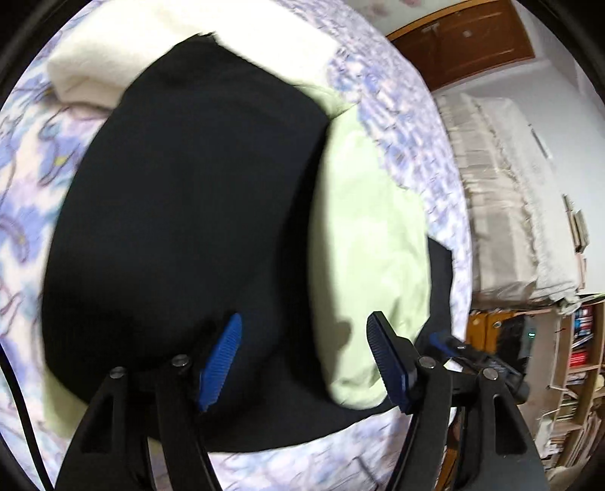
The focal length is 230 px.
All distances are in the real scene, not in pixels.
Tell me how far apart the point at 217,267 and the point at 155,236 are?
4.1 cm

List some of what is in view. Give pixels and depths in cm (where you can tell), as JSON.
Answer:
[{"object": "cream folded textile", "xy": [125, 64]}, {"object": "black garment", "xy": [182, 212], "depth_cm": 11.5}, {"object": "pale green garment", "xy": [363, 242]}, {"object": "bed", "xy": [23, 196]}]

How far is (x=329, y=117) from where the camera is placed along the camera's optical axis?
0.580 ft

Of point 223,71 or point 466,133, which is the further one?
point 466,133

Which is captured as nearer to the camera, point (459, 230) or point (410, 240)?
point (410, 240)

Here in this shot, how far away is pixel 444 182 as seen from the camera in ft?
1.847

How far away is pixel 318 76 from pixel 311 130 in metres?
0.079

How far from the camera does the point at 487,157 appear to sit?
0.972m

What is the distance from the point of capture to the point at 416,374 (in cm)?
6.9

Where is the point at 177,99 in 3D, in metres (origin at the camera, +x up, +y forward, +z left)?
(0.098, 0.105, 0.077)

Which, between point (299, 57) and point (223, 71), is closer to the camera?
point (223, 71)

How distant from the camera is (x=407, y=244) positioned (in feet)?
0.868

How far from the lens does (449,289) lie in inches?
16.00

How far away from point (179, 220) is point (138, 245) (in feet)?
0.089

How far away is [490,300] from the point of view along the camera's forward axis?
0.983 metres

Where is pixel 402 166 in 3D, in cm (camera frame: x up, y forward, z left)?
(16.0, 36.6, -18.0)

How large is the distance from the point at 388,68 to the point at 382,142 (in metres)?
0.532

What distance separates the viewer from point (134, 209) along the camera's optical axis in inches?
3.86
